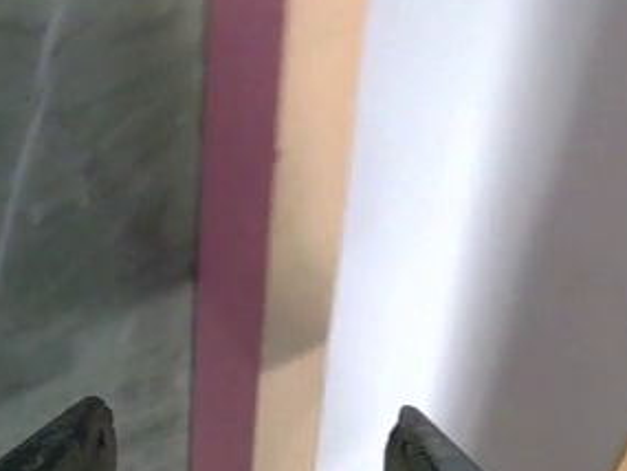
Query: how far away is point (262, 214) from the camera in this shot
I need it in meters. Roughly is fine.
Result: About 0.15 m from the camera.
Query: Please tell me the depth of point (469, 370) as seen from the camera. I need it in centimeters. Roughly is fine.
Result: Close to 23 cm.
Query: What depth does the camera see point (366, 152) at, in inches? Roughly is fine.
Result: It's roughly 7 in from the lens.
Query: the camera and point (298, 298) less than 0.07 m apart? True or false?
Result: False
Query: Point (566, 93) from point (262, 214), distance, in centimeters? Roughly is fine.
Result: 9 cm or so.
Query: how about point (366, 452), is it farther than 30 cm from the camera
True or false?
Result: False
